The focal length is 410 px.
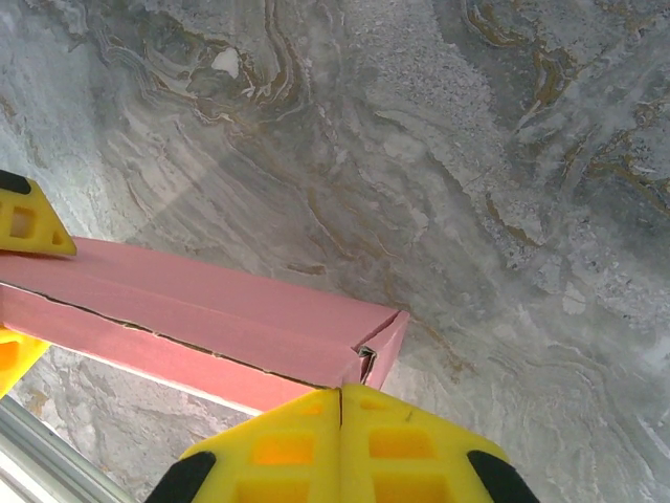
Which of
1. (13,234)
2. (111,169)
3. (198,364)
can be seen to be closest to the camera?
(198,364)

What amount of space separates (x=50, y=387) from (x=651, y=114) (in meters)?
0.42

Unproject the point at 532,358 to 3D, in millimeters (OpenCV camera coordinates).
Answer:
(105, 57, 218)

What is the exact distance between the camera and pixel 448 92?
235 mm

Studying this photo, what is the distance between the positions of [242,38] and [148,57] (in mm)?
74

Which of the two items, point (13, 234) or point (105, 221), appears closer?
point (13, 234)

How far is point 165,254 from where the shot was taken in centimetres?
26.3

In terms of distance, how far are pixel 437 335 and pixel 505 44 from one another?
0.17 metres

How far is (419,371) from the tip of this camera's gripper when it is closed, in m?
0.15

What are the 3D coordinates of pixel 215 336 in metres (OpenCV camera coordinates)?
(-0.032, 0.022, 0.108)

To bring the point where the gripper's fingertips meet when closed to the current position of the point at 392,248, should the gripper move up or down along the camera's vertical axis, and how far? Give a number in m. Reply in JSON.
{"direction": "up", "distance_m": 0.037}

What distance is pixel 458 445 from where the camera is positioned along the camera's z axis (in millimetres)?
65

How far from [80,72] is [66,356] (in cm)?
21.0

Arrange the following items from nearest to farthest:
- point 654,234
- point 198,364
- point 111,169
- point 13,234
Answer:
1. point 198,364
2. point 13,234
3. point 654,234
4. point 111,169

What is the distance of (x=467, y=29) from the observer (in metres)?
0.23

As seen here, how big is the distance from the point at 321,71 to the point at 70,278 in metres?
0.19

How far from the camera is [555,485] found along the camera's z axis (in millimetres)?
213

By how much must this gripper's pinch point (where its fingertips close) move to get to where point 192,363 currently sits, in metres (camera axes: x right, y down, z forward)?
(-0.039, -0.006, 0.014)

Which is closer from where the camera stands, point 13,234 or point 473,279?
point 13,234

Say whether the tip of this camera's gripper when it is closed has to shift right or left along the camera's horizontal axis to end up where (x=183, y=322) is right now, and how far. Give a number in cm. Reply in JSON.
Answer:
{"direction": "left", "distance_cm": 4.4}

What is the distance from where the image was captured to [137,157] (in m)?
0.29

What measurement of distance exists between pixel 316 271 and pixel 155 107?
165mm

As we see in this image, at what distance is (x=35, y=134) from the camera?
1.020 feet

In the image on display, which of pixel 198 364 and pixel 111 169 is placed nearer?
pixel 198 364

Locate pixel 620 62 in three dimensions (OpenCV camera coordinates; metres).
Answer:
(0.150, -0.100, 0.213)

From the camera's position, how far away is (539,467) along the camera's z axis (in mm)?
215

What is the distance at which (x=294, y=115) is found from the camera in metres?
0.26
